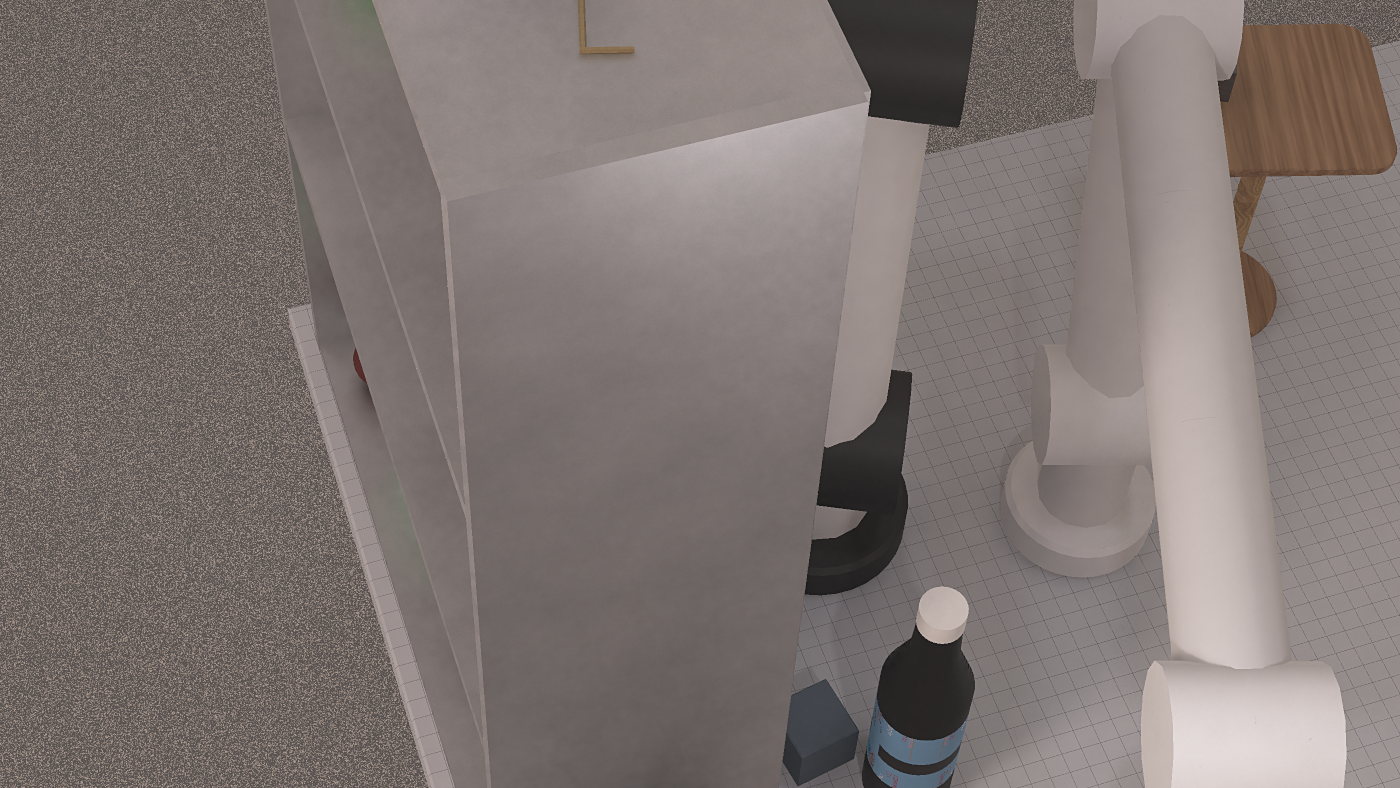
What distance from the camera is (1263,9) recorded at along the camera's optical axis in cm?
343.6

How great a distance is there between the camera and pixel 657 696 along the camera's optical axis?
1.461 metres

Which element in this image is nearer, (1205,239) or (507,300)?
(507,300)

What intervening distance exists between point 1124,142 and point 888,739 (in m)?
0.410

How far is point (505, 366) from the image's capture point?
115.1 cm

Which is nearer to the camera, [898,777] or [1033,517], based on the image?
[898,777]

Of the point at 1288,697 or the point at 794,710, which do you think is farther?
the point at 794,710

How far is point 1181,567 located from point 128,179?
2087 millimetres

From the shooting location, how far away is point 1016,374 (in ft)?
6.388

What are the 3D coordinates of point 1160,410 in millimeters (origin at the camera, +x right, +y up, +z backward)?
(256, -9, -1447)

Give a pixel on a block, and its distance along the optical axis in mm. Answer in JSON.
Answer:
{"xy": [818, 733], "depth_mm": 1724}

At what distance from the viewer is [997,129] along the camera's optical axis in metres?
3.304

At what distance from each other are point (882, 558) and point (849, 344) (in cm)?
22.8

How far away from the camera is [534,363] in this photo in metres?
1.156

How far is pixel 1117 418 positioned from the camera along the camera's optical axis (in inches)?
67.77

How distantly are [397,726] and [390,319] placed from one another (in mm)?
1245

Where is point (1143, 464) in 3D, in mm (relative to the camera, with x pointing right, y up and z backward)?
(299, -47, -1753)

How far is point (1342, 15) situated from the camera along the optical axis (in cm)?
343.4
